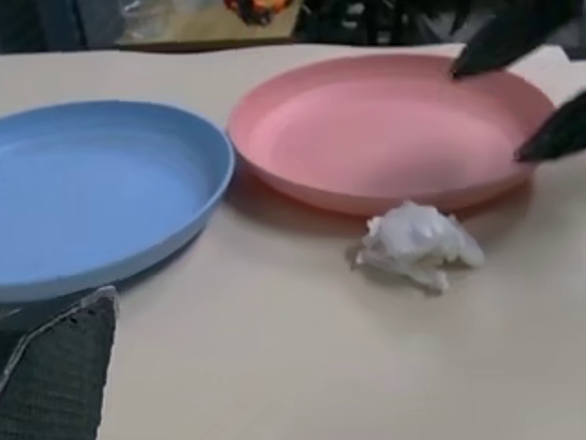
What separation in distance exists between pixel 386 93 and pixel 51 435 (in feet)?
1.45

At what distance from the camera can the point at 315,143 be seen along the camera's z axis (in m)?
0.44

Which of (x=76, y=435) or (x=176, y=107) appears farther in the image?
(x=176, y=107)

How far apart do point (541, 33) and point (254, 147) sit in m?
0.17

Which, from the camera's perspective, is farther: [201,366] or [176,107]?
[176,107]

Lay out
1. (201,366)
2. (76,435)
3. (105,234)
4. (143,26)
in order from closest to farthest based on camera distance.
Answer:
(76,435), (201,366), (105,234), (143,26)

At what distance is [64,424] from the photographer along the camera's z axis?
0.267ft

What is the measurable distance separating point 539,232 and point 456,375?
112 mm

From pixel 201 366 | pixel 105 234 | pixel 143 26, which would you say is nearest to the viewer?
pixel 201 366

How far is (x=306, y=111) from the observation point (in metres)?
0.48

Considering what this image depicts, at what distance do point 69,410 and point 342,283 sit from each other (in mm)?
248

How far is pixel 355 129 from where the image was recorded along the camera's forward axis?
45.5cm

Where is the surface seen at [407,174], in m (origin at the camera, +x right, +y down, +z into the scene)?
(0.065, -0.025, 0.401)

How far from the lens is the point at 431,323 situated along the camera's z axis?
299 millimetres

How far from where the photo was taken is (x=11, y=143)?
44.9 cm

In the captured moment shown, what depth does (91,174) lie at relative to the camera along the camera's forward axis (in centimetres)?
42.0

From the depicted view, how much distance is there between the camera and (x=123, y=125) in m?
0.46

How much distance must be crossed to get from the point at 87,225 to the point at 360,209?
0.14 m

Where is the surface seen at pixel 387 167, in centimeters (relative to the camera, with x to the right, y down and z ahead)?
(5.5, -3.0, 41.0)

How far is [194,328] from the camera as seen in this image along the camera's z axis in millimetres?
306

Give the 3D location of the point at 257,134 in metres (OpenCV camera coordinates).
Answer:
(-0.021, -0.051, 0.435)

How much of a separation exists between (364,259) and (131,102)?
0.21 meters
